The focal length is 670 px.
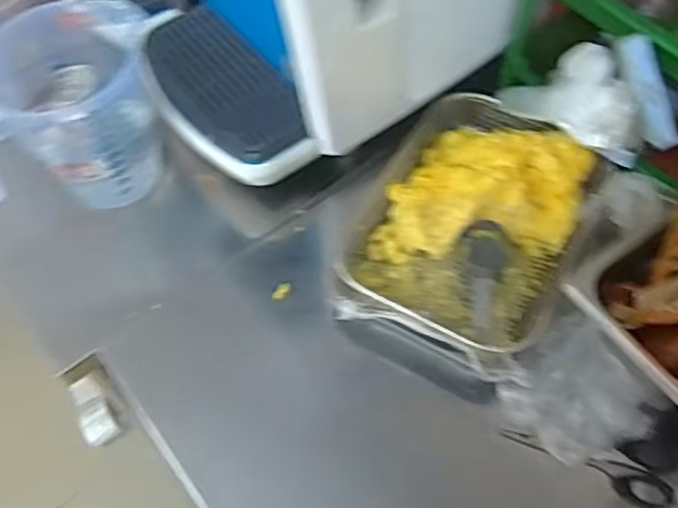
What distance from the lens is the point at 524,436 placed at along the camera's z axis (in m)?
0.61

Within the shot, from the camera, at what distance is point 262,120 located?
726 mm

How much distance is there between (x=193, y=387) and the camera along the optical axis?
0.94 metres

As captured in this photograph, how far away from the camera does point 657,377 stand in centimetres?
55.0

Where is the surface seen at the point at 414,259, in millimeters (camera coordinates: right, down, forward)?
(79, 6, 698)

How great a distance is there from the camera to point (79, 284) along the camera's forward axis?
0.86 meters

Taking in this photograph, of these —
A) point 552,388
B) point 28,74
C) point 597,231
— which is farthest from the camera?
point 28,74

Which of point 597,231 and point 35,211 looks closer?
point 597,231

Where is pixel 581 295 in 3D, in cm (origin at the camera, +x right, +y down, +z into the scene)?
(21.2, 3.7, 57.8)

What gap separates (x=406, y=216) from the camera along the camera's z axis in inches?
27.42

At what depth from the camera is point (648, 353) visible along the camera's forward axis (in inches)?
21.93

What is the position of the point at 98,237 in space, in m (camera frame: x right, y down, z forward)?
(-0.295, -0.020, 0.846)

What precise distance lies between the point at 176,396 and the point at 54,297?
0.21 m

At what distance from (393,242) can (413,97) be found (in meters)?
0.18

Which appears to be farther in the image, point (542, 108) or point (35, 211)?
point (35, 211)

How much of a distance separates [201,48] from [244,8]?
74mm

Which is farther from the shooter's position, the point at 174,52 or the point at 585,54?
the point at 174,52

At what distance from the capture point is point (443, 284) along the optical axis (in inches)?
27.09

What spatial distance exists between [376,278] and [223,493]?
1.498 feet

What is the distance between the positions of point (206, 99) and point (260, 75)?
0.218ft

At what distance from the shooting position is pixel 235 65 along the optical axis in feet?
2.52

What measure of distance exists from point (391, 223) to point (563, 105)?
215mm

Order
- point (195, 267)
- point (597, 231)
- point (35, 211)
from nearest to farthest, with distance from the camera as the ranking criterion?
point (597, 231) < point (35, 211) < point (195, 267)
